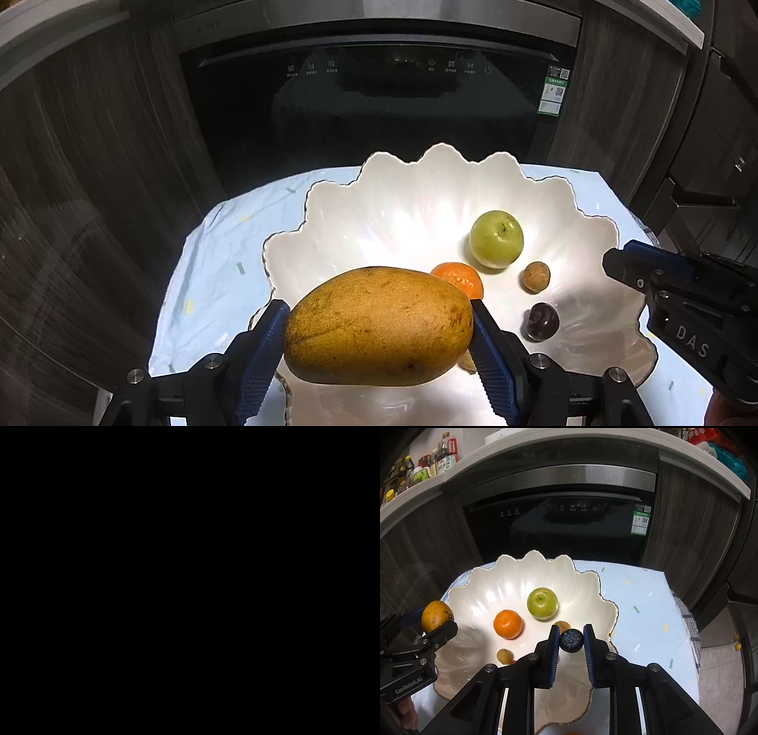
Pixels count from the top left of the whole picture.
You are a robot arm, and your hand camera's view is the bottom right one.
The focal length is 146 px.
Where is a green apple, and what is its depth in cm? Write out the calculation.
Pixel: (543, 603)
Edge pixels: (531, 592), (554, 615)
Size in the image = sqrt((554 - 531)^2 + (615 - 592)^2) = 33 px
Actual size ≈ 4.8 cm
Distance from the camera = focal length * actual size / size in the image = 146 * 4.8 / 33 = 21.2 cm
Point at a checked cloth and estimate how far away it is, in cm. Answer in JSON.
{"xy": [689, 628], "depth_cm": 19.8}
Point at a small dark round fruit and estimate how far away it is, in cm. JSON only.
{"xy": [571, 640], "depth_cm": 10.7}
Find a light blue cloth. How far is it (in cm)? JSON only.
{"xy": [645, 603], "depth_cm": 24.3}
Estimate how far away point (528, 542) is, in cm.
42.8
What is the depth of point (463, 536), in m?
0.42
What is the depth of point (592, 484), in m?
0.27
